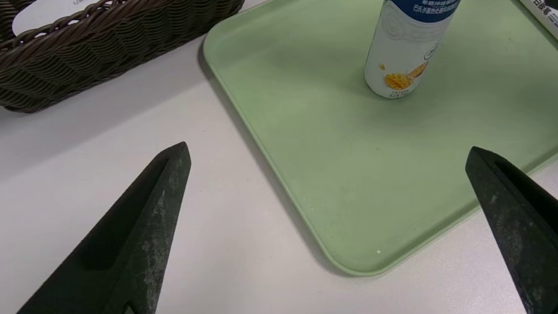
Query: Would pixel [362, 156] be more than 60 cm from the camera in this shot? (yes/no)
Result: No.
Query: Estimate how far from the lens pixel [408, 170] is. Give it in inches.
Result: ~12 in.
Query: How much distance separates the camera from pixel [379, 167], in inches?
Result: ~12 in.
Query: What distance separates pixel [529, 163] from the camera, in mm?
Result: ~308 mm.
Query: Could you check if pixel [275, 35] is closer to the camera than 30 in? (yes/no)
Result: Yes.
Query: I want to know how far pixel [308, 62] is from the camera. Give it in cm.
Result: ~36 cm.
